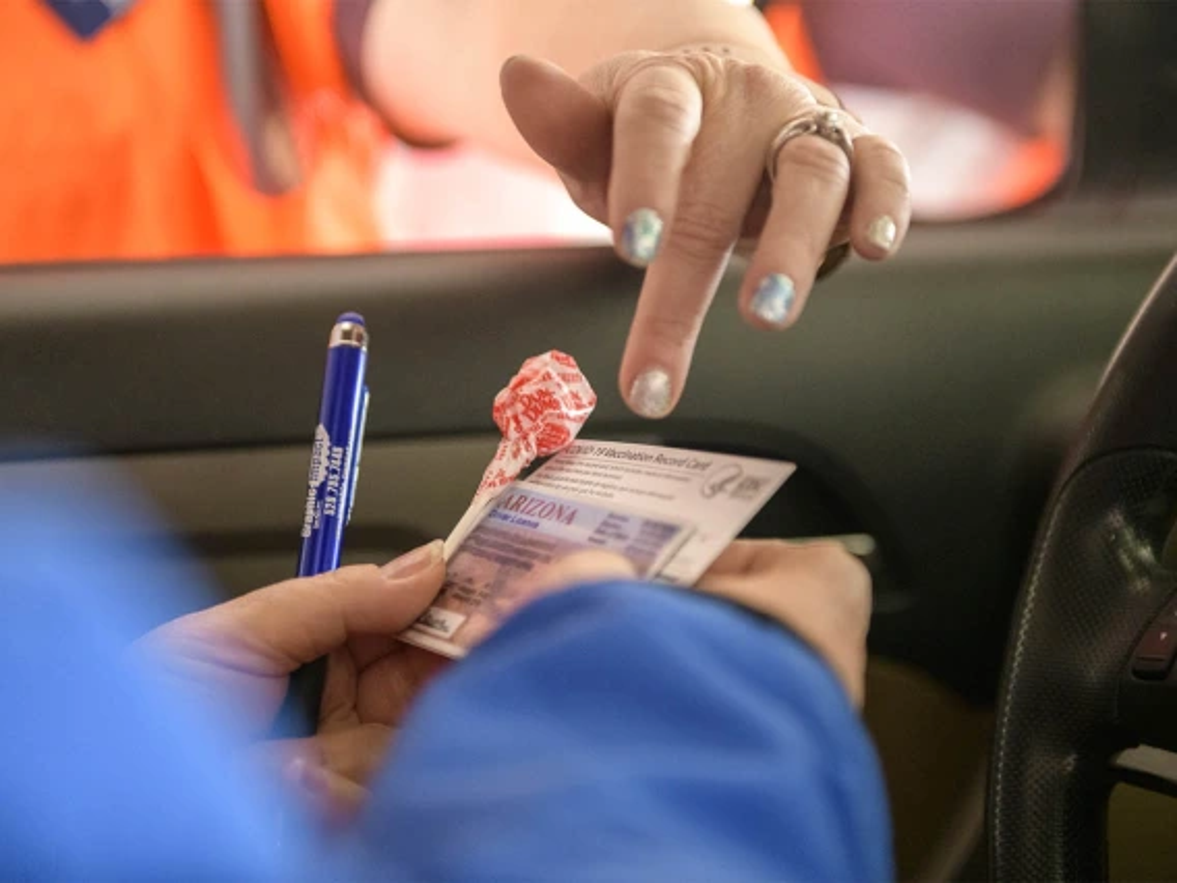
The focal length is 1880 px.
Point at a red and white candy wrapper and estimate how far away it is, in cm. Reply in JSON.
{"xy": [531, 425], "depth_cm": 48.2}
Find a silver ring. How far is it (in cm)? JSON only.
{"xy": [811, 127], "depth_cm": 46.9}
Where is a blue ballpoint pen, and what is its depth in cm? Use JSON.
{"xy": [330, 492], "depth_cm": 50.8}
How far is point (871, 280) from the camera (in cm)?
60.7
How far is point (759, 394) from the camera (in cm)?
60.5
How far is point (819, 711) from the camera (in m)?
0.352
